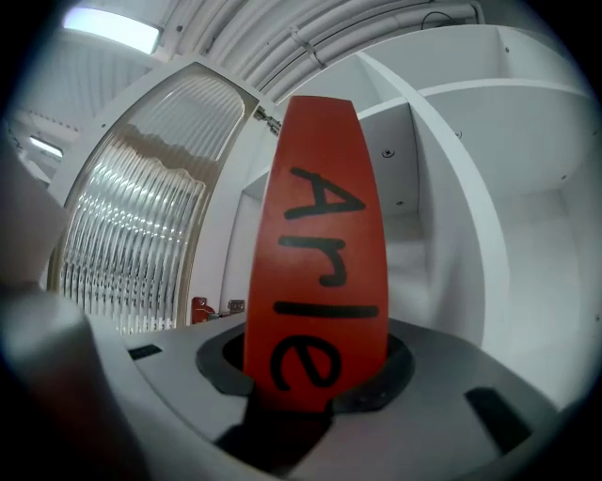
> Calculate the distance from the spot at (197,157) to the spot at (215,256).
Options: 16.9 centimetres | 10.0 centimetres
16.9 centimetres
> Distance of the spot at (215,256) from the lens?
Options: 11.9 centimetres | 19.5 centimetres
19.5 centimetres
> Camera-to-spot at (212,167) range?
Options: 43.2 centimetres | 20.3 centimetres | 4.5 centimetres | 9.6 centimetres
20.3 centimetres
> From where the camera is, is the spot at (246,162) the more distant one compared to the spot at (195,240)?
Options: Yes | No
Yes
> which is nearer, the spot at (212,309) or the spot at (416,236)
Options: the spot at (416,236) | the spot at (212,309)
the spot at (212,309)
